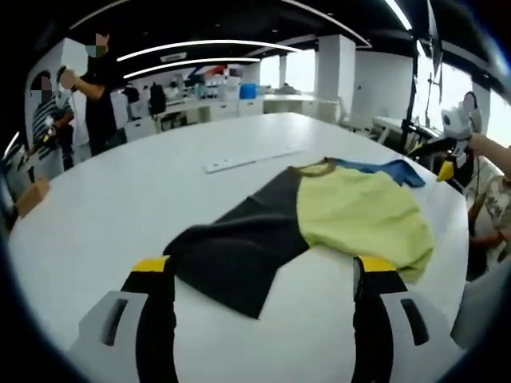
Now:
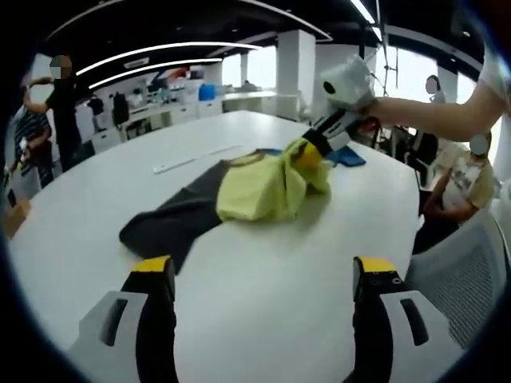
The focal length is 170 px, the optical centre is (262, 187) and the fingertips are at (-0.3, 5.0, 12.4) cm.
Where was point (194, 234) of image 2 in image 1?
[276, 264]
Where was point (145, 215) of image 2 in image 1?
[201, 230]
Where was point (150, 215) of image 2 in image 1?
[208, 231]
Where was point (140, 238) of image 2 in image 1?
[197, 265]
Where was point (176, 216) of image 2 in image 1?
[245, 236]
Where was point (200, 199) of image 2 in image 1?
[275, 215]
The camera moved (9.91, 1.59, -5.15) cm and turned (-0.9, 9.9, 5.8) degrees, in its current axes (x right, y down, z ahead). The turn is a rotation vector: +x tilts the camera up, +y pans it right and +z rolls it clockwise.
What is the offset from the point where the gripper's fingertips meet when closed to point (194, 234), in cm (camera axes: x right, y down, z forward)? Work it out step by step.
Match in image 1: (276, 264)
Lens distortion: too large to triangulate
Estimated depth ≈ 24.2 cm
Right of the camera ≈ -10.6 cm
Down from the camera ≈ 7.4 cm
From the fingertips = (right, down, depth) − fingertips = (-10.6, 7.4, 24.2) − (-0.3, 5.0, 12.4) = (-10.3, 2.4, 11.8) cm
Between the fingers? no
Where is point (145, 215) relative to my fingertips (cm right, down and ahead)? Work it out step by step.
Match in image 1: (201, 230)
Lens distortion: too large to triangulate
Estimated depth ≈ 25.3 cm
Right of the camera ≈ -21.2 cm
Down from the camera ≈ 5.0 cm
From the fingertips = (right, down, depth) − fingertips = (-21.2, 5.0, 25.3) − (-0.3, 5.0, 12.4) = (-20.9, 0.0, 12.9) cm
Between the fingers? no
